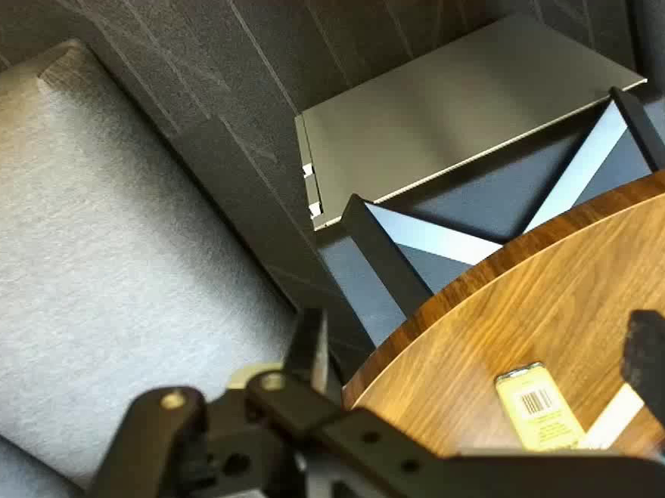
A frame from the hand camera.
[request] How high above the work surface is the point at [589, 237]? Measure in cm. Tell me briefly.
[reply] It's 0.0 centimetres up.
